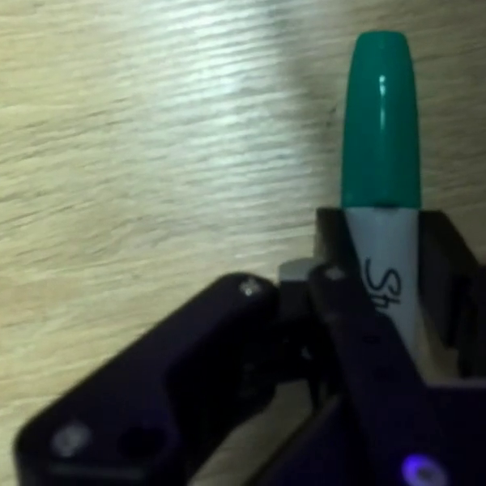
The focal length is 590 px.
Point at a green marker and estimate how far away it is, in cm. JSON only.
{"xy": [382, 128], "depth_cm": 17.1}
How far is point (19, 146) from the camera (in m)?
0.198
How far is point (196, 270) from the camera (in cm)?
19.2
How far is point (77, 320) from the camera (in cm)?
19.2
